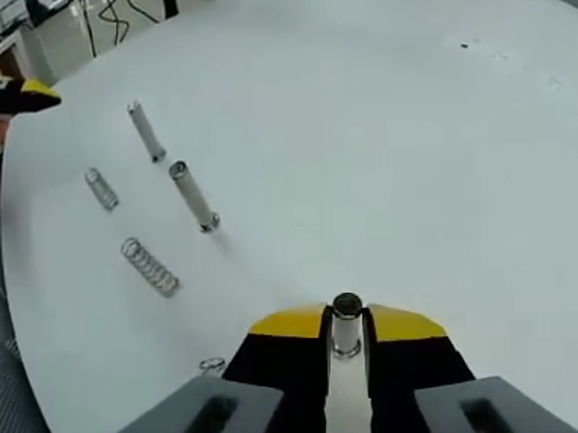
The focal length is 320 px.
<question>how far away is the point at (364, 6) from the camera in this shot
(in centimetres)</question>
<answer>47.1 cm.</answer>
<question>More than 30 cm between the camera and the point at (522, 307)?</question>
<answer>No.</answer>
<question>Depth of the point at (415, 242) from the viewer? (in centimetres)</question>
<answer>20.0 cm.</answer>
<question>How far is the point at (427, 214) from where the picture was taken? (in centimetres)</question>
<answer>21.2 cm.</answer>
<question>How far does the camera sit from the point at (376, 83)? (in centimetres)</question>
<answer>33.2 cm.</answer>
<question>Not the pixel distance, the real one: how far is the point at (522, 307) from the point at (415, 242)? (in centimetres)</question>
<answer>8.6 cm.</answer>
